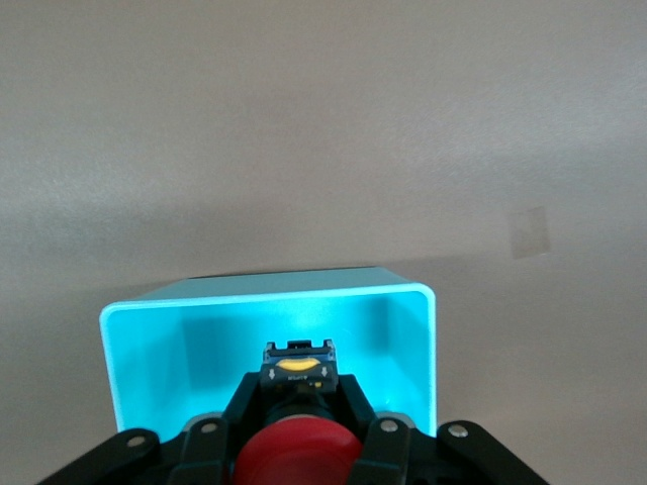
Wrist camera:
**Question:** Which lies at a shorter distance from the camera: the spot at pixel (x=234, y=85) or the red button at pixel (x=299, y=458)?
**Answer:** The red button at pixel (x=299, y=458).

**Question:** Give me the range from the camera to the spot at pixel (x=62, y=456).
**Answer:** 0.246m.

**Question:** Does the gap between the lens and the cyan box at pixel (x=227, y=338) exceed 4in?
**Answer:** Yep.

